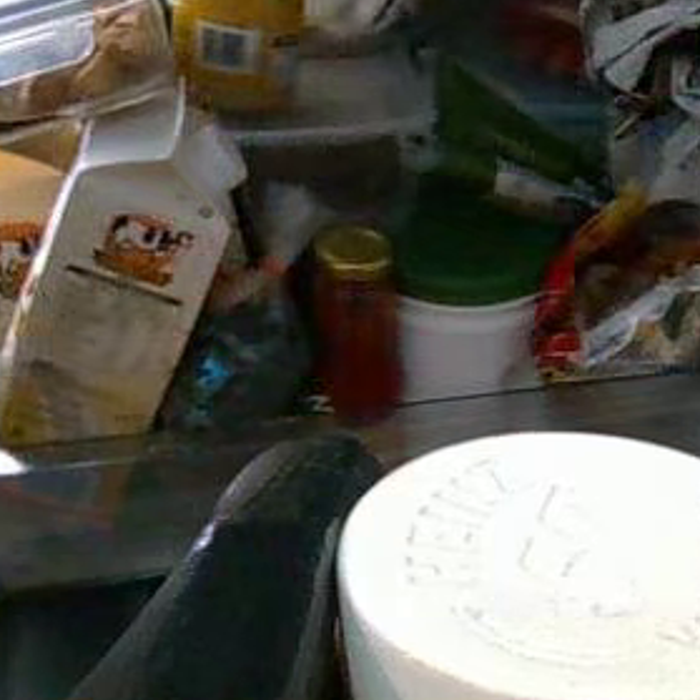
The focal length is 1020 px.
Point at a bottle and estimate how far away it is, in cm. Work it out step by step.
Position in the image: (357, 309)
Endpoints: (351, 226), (361, 421)
Size in pixels = √((361 - 351)² + (421 - 226)²) = 195 px
Actual size ≈ 10.3 cm
Distance from the camera = focal length · actual size / size in pixels = 1020 · 10.3 / 195 = 53.9 cm
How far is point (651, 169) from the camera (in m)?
0.535
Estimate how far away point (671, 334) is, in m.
0.550
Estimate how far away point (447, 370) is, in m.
0.547
